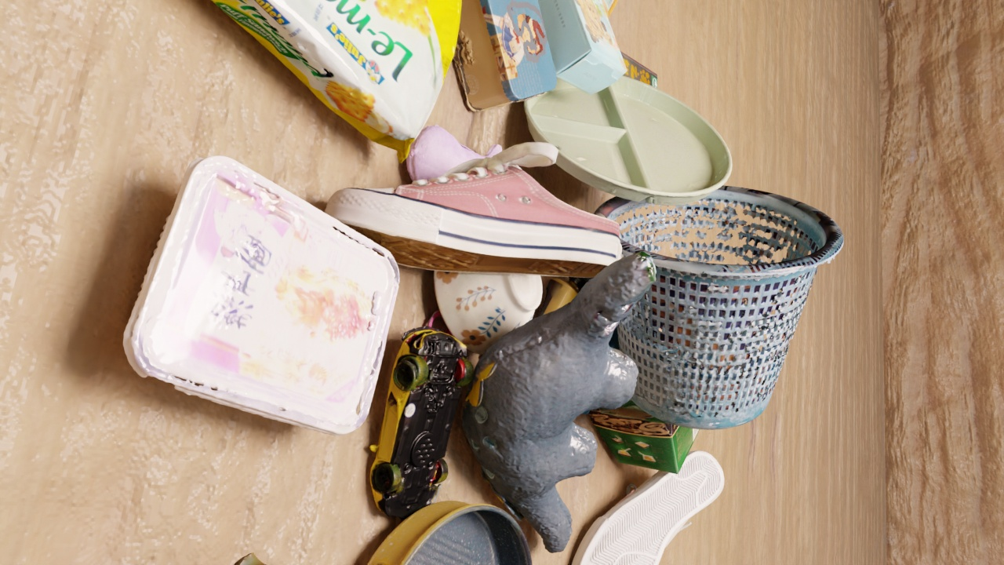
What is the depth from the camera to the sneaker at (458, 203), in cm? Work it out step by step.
Edges: (325, 210), (617, 223)
Physical size across the line of sight ≈ 23.1 cm
Apparent size = √((617 - 325)² + (223 - 210)²) = 292 px
Focal length ≈ 720 px
Distance from the camera = focal length · physical size / apparent size = 720 · 23.1 / 292 = 57.0 cm
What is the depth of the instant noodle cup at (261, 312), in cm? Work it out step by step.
Edges: (150, 260), (385, 349)
Physical size across the line of sight ≈ 16.3 cm
Apparent size = √((385 - 150)² + (349 - 260)²) = 251 px
Distance from the camera = focal length · physical size / apparent size = 720 · 16.3 / 251 = 46.8 cm
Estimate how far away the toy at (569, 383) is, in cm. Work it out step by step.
Edges: (643, 252), (525, 520)
Physical size across the line of sight ≈ 25.3 cm
Apparent size = √((643 - 525)² + (520 - 252)²) = 293 px
Distance from the camera = focal length · physical size / apparent size = 720 · 25.3 / 293 = 62.2 cm
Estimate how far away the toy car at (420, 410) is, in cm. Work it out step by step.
Edges: (440, 330), (395, 517)
Physical size across the line of sight ≈ 15.5 cm
Apparent size = √((440 - 395)² + (517 - 330)²) = 192 px
Distance from the camera = focal length · physical size / apparent size = 720 · 15.5 / 192 = 58.1 cm
